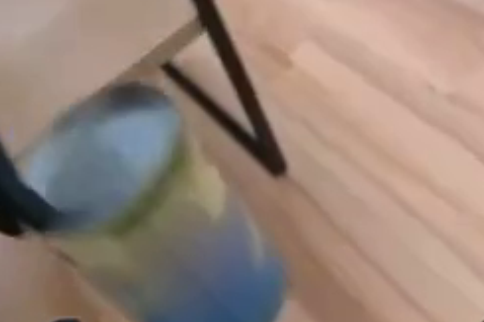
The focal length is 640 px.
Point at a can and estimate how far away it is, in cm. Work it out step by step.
Position in the image: (161, 234)
Edge pixels: (87, 278), (226, 183)
Size in the image = sqrt((226 - 87)**2 + (278 - 183)**2) = 168 px
Physical size ~ 5.9 cm
Depth = focal length * physical size / size in the image = 640 * 5.9 / 168 = 22.5 cm
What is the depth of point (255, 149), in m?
0.463
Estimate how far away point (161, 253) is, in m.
0.219
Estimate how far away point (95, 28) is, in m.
0.354
